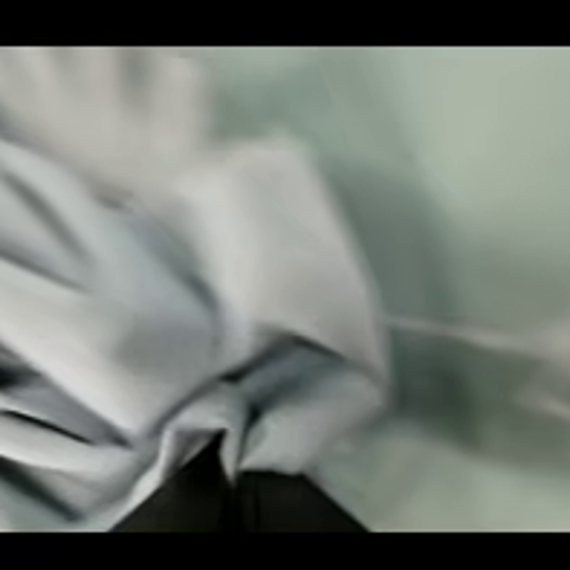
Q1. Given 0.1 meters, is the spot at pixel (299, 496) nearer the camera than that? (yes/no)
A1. no

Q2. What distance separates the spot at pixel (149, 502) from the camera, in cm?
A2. roughly 13.9 centimeters

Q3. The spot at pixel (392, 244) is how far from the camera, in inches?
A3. roughly 5.0 inches

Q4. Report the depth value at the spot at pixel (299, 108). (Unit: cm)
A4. roughly 12.4 centimeters

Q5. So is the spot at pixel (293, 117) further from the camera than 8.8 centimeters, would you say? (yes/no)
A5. yes

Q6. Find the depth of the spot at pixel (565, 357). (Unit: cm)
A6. roughly 12.1 centimeters

